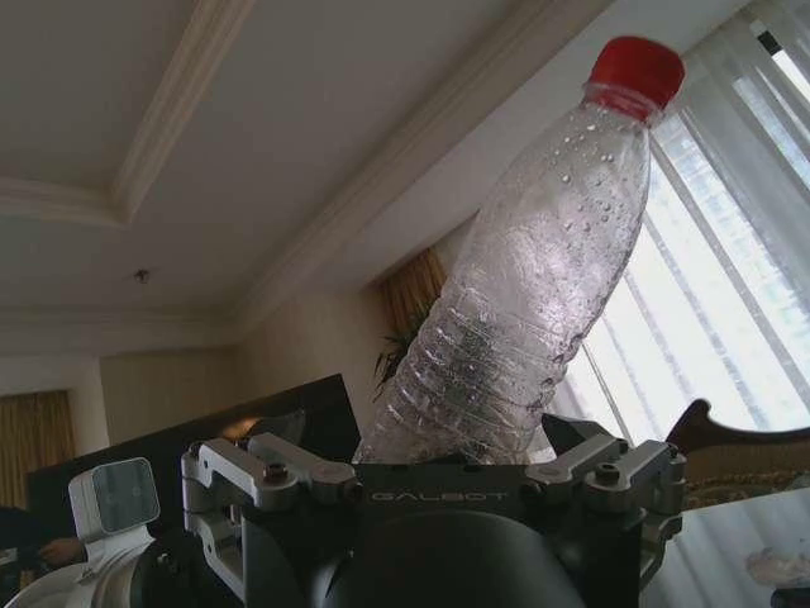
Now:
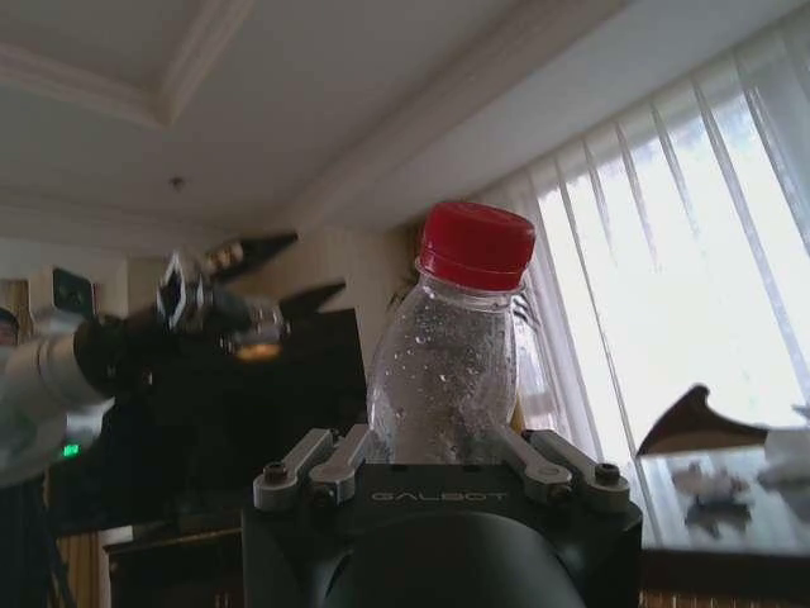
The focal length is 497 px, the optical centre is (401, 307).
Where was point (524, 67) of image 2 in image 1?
[472, 119]
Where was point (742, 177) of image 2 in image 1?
[693, 191]
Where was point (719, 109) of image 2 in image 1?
[659, 131]
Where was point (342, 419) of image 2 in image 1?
hidden
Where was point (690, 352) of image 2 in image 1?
[680, 365]
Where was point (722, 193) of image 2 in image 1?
[678, 208]
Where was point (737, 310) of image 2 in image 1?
[716, 318]
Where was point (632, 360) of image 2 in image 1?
[625, 381]
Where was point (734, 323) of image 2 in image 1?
[716, 331]
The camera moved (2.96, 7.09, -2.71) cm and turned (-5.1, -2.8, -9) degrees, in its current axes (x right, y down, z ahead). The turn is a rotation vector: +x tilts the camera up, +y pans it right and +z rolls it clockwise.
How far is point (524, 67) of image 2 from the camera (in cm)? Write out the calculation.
Same point in image 1: (472, 119)
Lens distortion: small
With the camera's turn undone = (472, 119) rotated by (5.1, 2.8, 9) degrees = (534, 81)
Parallax in y = 81 - 67 = 14 px
Pixels from centre = 81 - 307 = -226 px
Depth = (focal length * move down - pixels from centre * move ahead) / parallax = (497 * 7.09 - (-226) * (-2.71)) / 14 = (3523.73 - 612.46) / 14 = 2911.27 / 14 = 207.9 cm
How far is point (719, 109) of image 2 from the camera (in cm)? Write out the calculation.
Same point in image 1: (659, 131)
Lens distortion: small
With the camera's turn undone = (659, 131) rotated by (5.1, 2.8, 9) degrees = (730, 122)
Parallax in y = 122 - 109 = 13 px
Pixels from centre = 122 - 307 = -185 px
Depth = (focal length * move down - pixels from centre * move ahead) / parallax = (497 * 7.09 - (-185) * (-2.71)) / 13 = (3523.73 - 501.35) / 13 = 3022.38 / 13 = 232.5 cm
